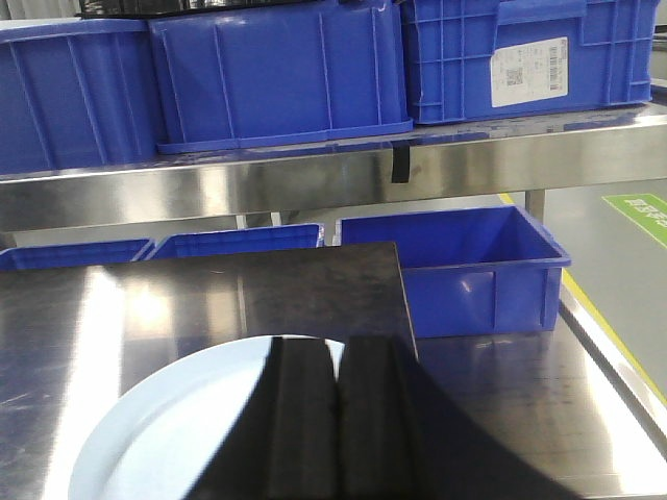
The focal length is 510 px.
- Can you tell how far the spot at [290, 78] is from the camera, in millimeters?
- Depth: 688 millimeters.
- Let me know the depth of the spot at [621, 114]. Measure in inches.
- Roughly 25.2 inches from the viewpoint.
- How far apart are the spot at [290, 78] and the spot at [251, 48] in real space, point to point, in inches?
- They're about 2.5 inches apart.
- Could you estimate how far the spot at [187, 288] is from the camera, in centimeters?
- About 52.0 centimeters from the camera.
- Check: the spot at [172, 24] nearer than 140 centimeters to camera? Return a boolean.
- True
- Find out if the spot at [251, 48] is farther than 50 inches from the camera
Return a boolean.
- False
